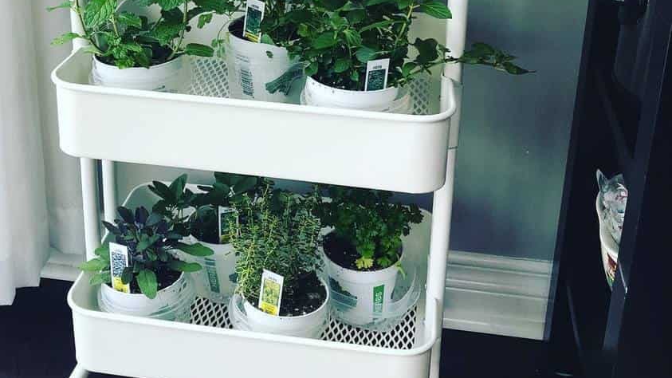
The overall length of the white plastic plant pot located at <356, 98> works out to 0.1m.
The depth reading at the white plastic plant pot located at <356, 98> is 1.4m.
